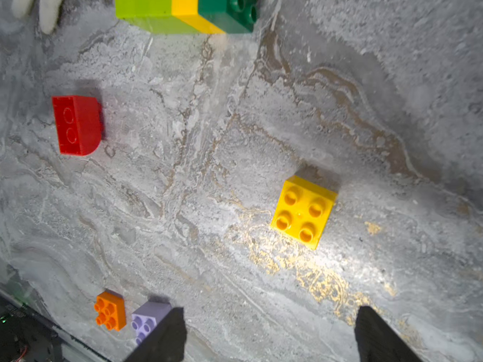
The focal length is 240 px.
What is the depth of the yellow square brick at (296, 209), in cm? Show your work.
Actual span ≈ 3.1 cm
Edge pixels: (278, 202), (326, 221)
Span in pixels = √((326 − 278)² + (221 − 202)²) = 52 px
Depth = focal length × actual span / span in pixels = 240 × 3.1 / 52 = 14.3 cm
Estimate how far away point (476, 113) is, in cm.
12.4
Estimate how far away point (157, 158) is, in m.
0.21
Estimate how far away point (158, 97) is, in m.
0.20
